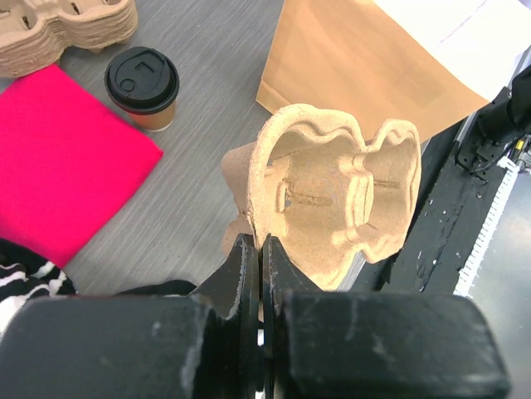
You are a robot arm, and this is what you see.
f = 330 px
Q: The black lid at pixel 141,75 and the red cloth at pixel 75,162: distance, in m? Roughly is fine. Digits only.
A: 0.15
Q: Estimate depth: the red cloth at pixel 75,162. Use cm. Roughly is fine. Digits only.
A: 43
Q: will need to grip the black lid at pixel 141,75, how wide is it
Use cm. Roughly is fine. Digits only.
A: 9
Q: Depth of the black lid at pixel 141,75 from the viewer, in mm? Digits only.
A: 394
